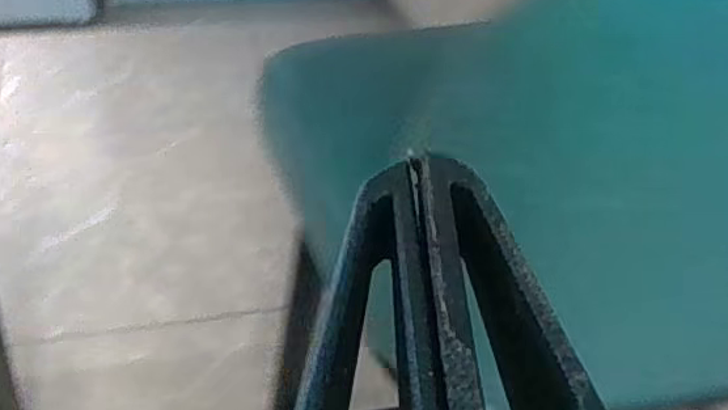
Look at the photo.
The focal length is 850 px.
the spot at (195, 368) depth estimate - 1.23 m
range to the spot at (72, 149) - 1.69 m
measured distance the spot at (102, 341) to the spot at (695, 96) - 1.11 m
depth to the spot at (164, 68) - 2.00 m
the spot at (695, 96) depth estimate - 0.31 m
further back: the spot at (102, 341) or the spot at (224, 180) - The spot at (224, 180)
